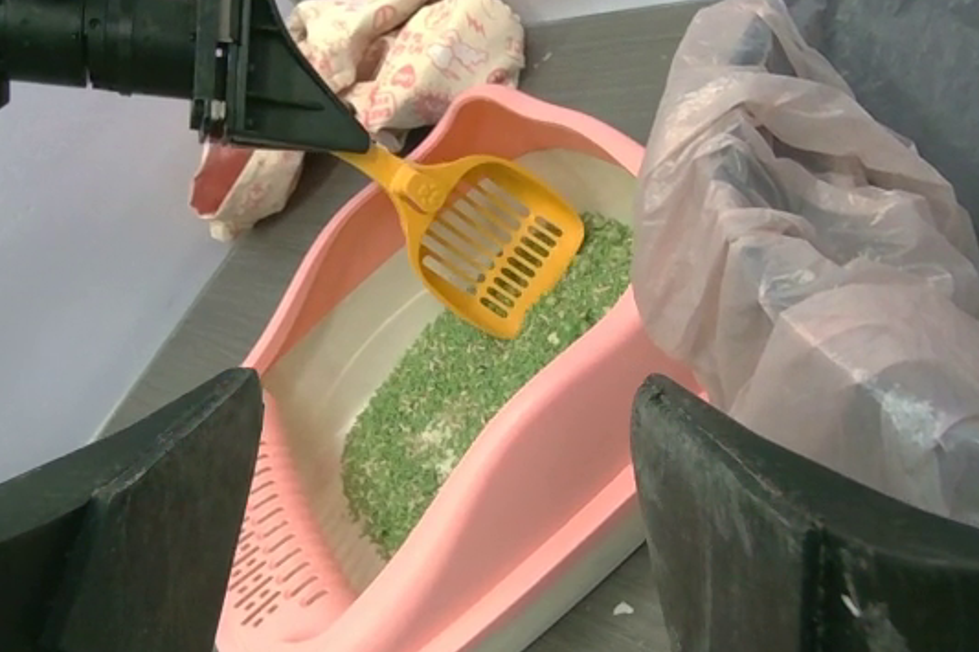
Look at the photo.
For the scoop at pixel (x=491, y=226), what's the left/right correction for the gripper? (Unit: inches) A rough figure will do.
1 inch right
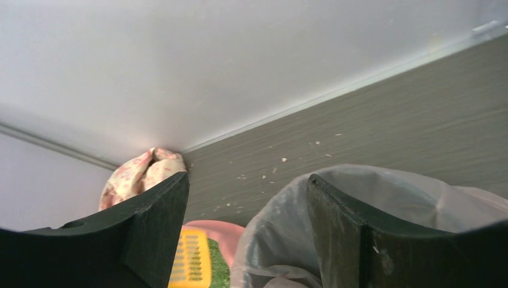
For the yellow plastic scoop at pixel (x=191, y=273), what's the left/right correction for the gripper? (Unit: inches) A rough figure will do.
3 inches left
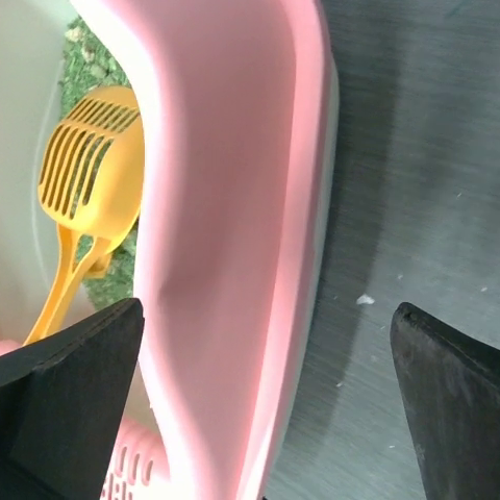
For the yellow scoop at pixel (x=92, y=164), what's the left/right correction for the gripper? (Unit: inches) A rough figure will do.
4 inches left
